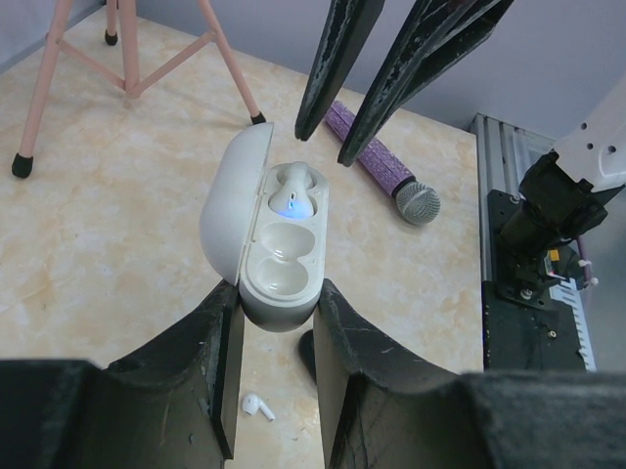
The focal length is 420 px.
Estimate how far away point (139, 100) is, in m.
0.613
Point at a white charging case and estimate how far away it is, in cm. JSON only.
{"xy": [262, 246], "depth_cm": 12.3}
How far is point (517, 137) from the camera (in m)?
0.755
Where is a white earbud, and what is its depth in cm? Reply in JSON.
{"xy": [250, 405], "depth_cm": 37.1}
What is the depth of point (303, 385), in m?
0.399
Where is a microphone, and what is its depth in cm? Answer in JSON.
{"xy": [415, 195], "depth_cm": 53.8}
